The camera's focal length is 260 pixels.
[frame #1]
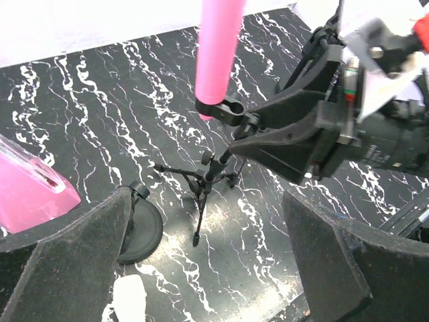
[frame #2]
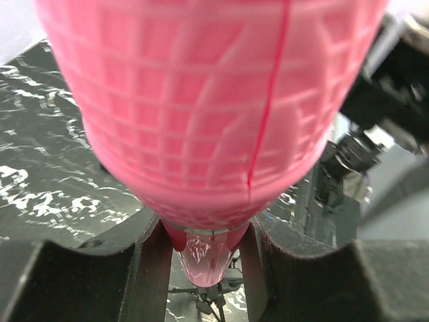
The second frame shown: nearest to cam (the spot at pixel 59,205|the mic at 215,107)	The mic at 215,107
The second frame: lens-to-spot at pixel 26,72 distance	57 cm
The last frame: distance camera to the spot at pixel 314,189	61 cm
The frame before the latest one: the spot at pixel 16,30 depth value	53 cm
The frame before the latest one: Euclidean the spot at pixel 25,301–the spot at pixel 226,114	23 cm
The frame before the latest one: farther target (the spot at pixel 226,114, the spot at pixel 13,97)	The spot at pixel 13,97
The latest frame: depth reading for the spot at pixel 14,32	57 cm
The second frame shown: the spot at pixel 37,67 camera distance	59 cm
